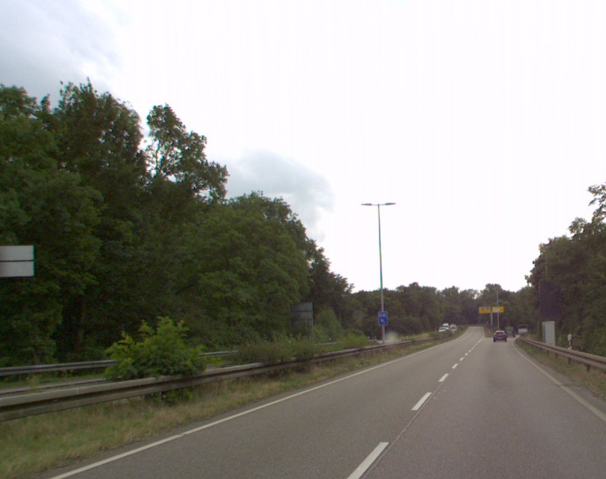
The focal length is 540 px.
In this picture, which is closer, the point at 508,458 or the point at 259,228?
the point at 508,458

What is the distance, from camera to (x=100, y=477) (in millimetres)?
6437

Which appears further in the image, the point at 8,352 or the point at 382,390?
the point at 8,352

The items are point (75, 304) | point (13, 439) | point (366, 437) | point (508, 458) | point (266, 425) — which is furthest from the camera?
point (75, 304)

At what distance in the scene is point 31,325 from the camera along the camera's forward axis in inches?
1138

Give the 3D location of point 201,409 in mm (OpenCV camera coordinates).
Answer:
(-1769, 3119, 10706)

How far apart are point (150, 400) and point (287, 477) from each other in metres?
6.36

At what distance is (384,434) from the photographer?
7.60 meters

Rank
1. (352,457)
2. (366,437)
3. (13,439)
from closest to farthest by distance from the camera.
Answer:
(352,457)
(366,437)
(13,439)

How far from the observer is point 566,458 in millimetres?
5279

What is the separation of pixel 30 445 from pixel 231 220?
175 feet

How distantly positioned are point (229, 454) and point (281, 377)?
33.4 feet

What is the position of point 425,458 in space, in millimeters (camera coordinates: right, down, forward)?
(1360, 2504, 5957)

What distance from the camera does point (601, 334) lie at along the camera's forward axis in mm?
23078

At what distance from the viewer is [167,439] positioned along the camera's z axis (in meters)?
8.45

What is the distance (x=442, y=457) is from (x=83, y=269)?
2729 cm

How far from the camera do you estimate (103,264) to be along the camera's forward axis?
3429 centimetres

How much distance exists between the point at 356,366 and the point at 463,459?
17097 mm

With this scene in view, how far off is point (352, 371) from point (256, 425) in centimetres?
1218

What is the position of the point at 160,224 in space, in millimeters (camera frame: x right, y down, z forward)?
(-8360, -682, 39824)

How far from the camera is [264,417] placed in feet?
33.2

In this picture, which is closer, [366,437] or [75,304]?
[366,437]

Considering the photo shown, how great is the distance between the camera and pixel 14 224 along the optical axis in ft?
97.8
